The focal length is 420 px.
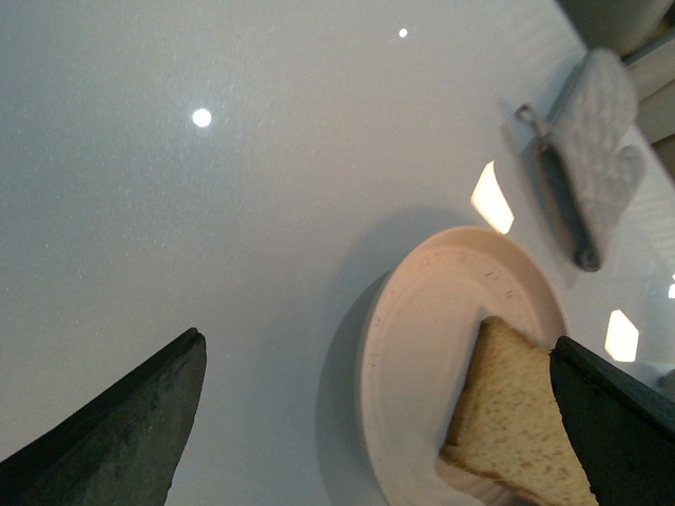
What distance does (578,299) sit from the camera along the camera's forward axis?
1.415 ft

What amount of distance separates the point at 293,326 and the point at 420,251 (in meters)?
0.102

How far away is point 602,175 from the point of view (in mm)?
435

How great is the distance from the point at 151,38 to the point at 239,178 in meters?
0.094

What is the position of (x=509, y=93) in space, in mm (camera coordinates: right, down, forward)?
(177, -169, 428)

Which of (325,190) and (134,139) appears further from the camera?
(325,190)

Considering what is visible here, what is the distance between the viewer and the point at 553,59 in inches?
19.21

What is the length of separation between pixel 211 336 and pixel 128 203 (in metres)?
0.083

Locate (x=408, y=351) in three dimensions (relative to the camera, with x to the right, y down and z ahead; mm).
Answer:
(50, 65, 296)

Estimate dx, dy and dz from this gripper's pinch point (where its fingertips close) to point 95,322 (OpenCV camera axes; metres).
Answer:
(-0.126, 0.009, 0.101)

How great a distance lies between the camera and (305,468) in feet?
0.803

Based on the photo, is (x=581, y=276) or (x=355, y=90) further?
(x=581, y=276)

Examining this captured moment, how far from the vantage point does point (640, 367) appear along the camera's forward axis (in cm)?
47.8

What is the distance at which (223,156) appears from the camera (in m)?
0.253

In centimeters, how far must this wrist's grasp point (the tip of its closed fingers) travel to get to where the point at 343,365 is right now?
17.5

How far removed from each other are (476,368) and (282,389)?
15.2cm

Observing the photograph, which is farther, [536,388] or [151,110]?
[536,388]

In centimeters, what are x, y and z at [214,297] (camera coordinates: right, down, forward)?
(-6.8, 2.2, 23.5)

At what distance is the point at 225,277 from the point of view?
24.1 cm

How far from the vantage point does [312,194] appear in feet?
0.927

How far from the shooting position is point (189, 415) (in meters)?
0.093

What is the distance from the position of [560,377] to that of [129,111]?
0.781 ft

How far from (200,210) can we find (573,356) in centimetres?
20.3

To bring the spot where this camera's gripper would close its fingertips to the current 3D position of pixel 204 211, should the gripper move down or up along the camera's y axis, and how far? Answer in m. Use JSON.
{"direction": "up", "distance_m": 0.048}

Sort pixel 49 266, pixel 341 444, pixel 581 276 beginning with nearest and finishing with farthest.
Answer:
pixel 49 266 → pixel 341 444 → pixel 581 276

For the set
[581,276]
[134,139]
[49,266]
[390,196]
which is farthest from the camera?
[581,276]

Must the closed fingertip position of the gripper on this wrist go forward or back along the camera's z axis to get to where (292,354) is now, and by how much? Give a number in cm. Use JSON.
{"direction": "forward", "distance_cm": 15.2}
